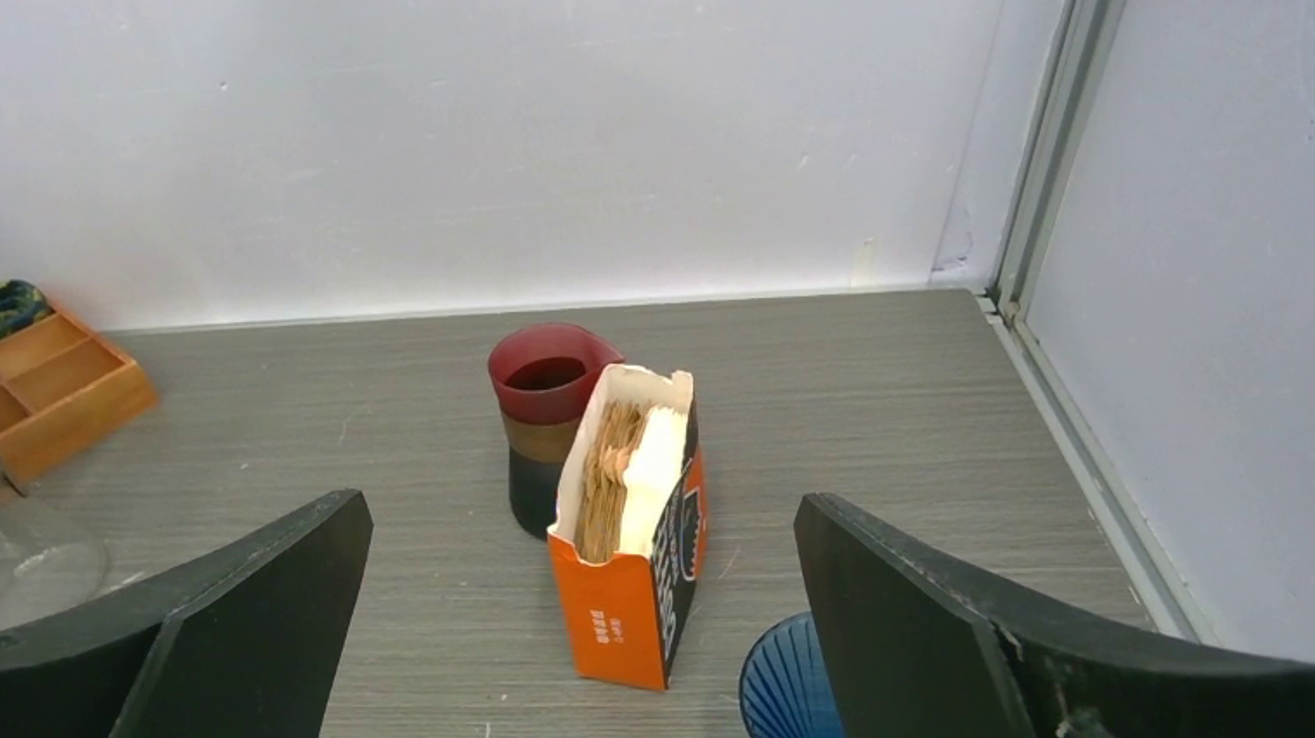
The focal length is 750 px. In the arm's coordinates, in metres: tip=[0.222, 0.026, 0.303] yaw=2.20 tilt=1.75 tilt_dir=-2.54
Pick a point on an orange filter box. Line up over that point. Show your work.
Orange filter box: pixel (629, 595)
Where the gripper would land: below the picture
Gap right in the picture ≈ -0.003 m
Gap up in the picture ≈ 0.122 m
Picture right, in the arm's axes = (cos(yaw), sin(yaw)) = (cos(2.20), sin(2.20)) = (-0.589, 0.808)
Picture up, in the arm's axes = (-sin(yaw), cos(yaw)) = (-0.808, -0.589)
Move = gap right · picture right + gap up · picture up = -0.003 · (-0.589, 0.808) + 0.122 · (-0.808, -0.589) = (-0.097, -0.074) m
Target = tip + move = (0.222, 0.026) + (-0.097, -0.074) = (0.125, -0.048) m
Distance to move = √((-0.097)² + (-0.074)²) = 0.122 m
Lined up to begin with (within 0.02 m)? 0.122 ≥ 0.02, so no
